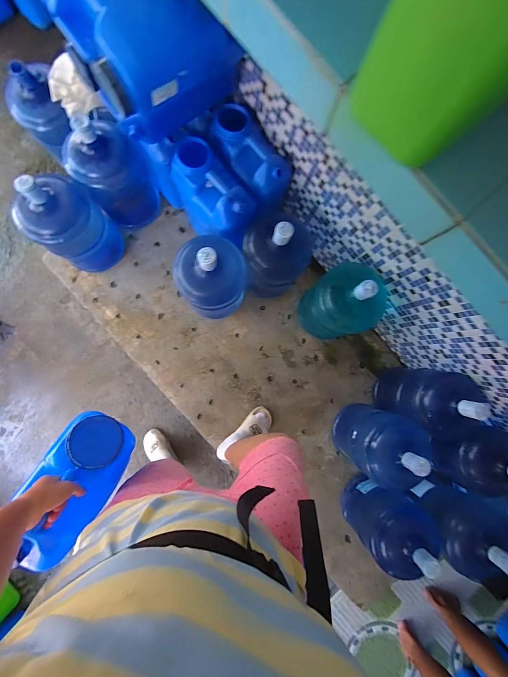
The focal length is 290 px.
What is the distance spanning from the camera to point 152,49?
0.729m

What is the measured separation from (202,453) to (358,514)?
82.9 cm

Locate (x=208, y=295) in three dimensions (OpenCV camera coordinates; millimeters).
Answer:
(-172, -161, 1094)

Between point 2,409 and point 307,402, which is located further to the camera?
point 2,409

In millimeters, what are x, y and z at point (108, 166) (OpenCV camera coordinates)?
(-561, -664, 1118)

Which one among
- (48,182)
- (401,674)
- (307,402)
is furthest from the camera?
(401,674)

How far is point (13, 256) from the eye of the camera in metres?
1.643

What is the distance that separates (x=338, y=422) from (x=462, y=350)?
60.8 centimetres

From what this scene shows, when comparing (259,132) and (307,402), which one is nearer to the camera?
(259,132)

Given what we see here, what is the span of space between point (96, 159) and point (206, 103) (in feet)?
1.511

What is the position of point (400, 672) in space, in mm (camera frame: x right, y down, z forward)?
(919, 2097, 1822)

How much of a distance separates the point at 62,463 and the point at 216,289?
689 millimetres

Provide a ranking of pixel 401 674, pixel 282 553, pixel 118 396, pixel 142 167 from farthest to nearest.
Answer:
pixel 401 674 > pixel 118 396 > pixel 142 167 > pixel 282 553

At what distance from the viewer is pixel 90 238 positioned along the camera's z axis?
3.852 ft

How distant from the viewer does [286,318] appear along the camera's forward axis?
1.495 m

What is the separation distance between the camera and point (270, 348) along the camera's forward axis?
1.489m

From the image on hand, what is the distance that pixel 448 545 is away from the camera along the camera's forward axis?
118.1cm

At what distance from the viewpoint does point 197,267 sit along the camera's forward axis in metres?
1.040

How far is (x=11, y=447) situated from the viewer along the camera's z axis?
5.378 feet

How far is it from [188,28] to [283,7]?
0.401 meters

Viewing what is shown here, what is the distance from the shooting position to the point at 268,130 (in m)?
1.118

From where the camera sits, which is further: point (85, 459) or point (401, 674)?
point (401, 674)

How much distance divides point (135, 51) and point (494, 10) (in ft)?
2.520
